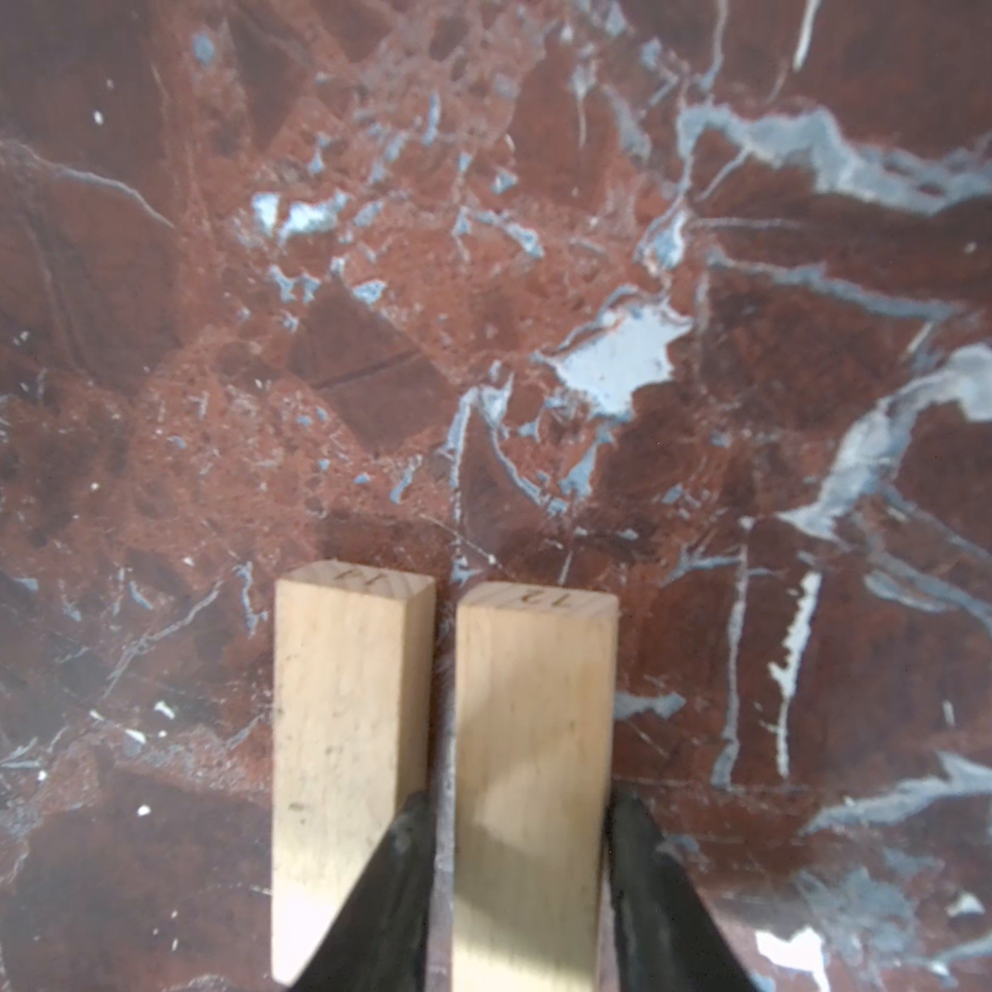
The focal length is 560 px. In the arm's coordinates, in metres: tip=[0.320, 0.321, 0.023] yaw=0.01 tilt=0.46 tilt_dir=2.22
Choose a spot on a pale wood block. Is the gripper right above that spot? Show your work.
Pale wood block: pixel (356, 617)
Going straight down, the gripper lands at: (508, 819)
Error right in the image ≈ -0.026 m
Error up in the image ≈ 0.032 m
Image right, in the arm's axes = (cos(yaw), sin(yaw)) = (cos(0.01), sin(0.01)) = (1.000, 0.010)
Image up, in the arm's axes = (-sin(yaw), cos(yaw)) = (-0.010, 1.000)
Move = error right × image right + error up × image up = -0.026 × (1.000, 0.010) + 0.032 × (-0.010, 1.000) = (-0.026, 0.032) m
Goal = tip + move = (0.320, 0.321) + (-0.026, 0.032) = (0.294, 0.353) m
Length of the move = √((-0.026)² + 0.032²) = 0.041 m
Lined up (within 0.02 m)? 0.041 ≥ 0.02, so no
